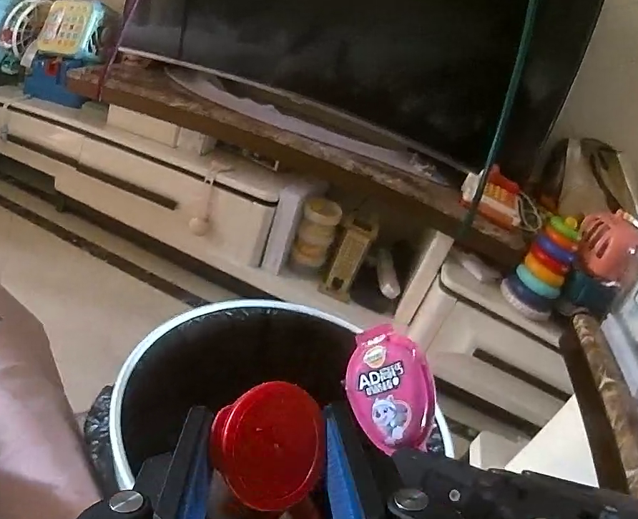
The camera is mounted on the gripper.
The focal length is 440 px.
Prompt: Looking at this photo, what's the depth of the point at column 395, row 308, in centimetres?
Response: 110.7 centimetres

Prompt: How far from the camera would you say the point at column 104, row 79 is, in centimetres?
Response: 100.0 centimetres

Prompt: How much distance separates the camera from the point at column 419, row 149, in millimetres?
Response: 1058 millimetres

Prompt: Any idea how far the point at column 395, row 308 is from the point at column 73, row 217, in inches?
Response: 37.1 inches

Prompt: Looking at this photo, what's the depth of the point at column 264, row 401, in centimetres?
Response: 11.2 centimetres

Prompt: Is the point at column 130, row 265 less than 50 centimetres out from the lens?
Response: no

